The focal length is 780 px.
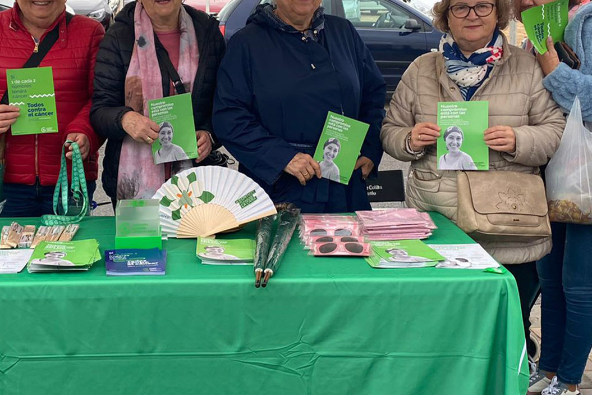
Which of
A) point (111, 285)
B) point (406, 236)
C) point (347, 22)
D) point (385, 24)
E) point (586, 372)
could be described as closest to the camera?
point (111, 285)

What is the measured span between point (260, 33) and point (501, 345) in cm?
141

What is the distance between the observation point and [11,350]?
218 centimetres

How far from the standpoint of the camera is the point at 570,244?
298 centimetres

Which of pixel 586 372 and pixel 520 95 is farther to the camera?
pixel 586 372

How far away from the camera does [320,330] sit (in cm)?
225

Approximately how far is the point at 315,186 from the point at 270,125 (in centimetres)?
29

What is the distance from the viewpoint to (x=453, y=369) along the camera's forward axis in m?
2.30

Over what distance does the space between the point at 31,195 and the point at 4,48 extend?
0.58 metres

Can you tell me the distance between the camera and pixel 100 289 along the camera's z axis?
2.17 m

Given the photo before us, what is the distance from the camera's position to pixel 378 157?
3.21 m

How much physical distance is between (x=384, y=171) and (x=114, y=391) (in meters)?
2.13

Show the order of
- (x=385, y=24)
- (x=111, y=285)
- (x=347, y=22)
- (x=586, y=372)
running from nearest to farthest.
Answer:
(x=111, y=285)
(x=347, y=22)
(x=586, y=372)
(x=385, y=24)

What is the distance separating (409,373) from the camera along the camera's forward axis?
2.29 m

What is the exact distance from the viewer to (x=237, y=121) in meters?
2.87

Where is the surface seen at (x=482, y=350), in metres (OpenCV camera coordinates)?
(0.53, 0.43, 2.29)

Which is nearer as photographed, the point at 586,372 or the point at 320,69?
the point at 320,69

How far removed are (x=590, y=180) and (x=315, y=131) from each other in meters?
0.97

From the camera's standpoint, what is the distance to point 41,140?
118 inches

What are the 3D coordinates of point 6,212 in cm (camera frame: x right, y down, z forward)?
(-115, 6, 305)

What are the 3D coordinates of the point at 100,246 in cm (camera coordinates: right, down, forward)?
(-64, 16, 251)

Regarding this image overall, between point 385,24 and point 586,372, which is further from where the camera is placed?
point 385,24

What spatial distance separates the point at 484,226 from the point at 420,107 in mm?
496
